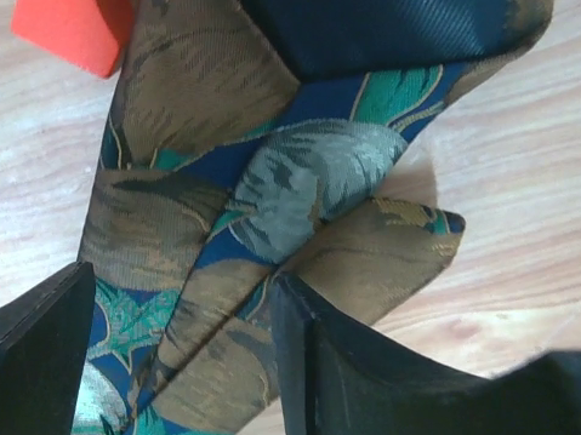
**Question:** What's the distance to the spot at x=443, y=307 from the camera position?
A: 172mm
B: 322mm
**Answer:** A

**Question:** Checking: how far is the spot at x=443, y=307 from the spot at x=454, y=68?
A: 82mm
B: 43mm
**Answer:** A

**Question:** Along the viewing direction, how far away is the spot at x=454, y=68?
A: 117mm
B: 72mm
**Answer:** A

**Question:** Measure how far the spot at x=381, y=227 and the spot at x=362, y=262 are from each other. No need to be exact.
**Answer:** 12mm.

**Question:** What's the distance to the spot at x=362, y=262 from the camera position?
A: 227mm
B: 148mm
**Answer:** B

